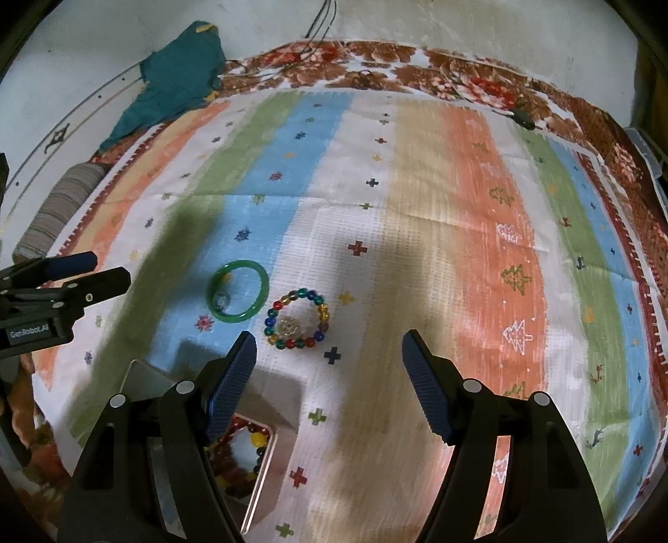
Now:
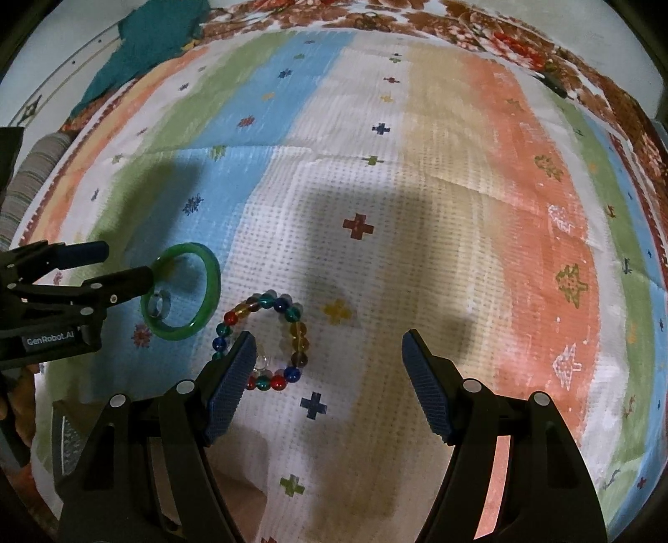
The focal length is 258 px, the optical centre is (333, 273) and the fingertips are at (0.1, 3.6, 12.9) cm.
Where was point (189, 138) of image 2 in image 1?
[231, 185]
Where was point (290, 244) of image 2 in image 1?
[315, 260]
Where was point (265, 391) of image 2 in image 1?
[301, 349]
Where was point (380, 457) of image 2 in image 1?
[378, 385]
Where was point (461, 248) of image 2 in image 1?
[424, 258]
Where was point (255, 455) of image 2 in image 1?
[291, 397]
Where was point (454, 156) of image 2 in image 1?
[423, 198]
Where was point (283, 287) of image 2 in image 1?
[312, 286]
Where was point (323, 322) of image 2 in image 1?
[338, 304]
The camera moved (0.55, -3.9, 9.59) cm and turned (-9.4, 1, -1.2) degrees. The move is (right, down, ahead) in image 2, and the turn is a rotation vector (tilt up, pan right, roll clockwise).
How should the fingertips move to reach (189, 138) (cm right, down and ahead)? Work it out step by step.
Same point in image 1: (231, 185)
Lens distortion: too large to triangulate
Depth ~ 22.7 cm
Right of the camera ~ -16.2 cm
Down from the camera ~ -15.2 cm
Offset = (right, down, depth) - fingertips = (-16.2, -15.2, 22.7) - (0.1, 3.6, 12.9) = (-16.3, -18.8, 9.8) cm
Between the fingers? no
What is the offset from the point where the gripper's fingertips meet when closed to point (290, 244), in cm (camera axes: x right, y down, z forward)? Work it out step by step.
Same point in image 1: (315, 260)
Lens distortion: small
Corrected for the turn = (315, 260) rotated by (9.4, -1, 1.2) degrees = (311, 216)
Disparity in y = 216 - 244 = -28 px
Pixels from centre = 216 - 273 = -57 px
Depth = (focal length * move down - pixels from centre * move ahead) / disparity = (258 * (-3.9) - (-57) * 9.59) / (-28) = (-1006.2 - (-546.63)) / (-28) = -459.57 / (-28) = 16.4 cm
Right of the camera = (x - centre x) * depth / focal length = (290 - 333) * 16.4 / 258 = -2.7 cm
Down from the camera = (y - centre y) * depth / focal length = (244 - 273) * 16.4 / 258 = -1.8 cm
Offset = (right, down, depth) - fingertips = (-2.7, -1.8, 16.4) - (0.1, 3.6, 12.9) = (-2.8, -5.4, 3.5) cm
Between the fingers? no
